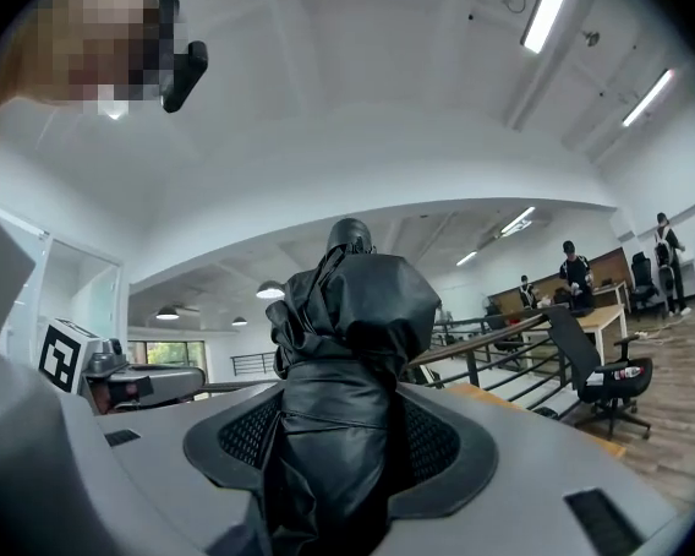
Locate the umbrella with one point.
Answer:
(346, 332)

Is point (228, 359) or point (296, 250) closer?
point (296, 250)

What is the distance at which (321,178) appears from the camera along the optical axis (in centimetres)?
166.5

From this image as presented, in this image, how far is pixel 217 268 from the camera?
475.0 cm

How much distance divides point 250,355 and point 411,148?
8440 millimetres

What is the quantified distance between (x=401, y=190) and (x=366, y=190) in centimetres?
32.2

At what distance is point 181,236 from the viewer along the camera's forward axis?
5.339ft

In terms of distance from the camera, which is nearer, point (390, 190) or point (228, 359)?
point (390, 190)

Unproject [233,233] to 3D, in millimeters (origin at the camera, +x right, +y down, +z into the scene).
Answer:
(-1069, -431, 1563)

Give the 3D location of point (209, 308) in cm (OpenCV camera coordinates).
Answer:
(-431.2, 89.0, 496.2)

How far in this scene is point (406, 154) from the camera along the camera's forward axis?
1.725 metres

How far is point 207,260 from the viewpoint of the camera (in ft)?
5.335

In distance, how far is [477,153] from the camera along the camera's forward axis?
173.6 cm

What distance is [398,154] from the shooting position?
172.6 cm

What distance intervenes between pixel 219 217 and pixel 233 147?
110.6 cm

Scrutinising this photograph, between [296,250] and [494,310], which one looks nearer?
[494,310]

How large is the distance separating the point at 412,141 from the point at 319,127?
109.5cm

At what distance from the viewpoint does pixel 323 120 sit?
194.1 cm
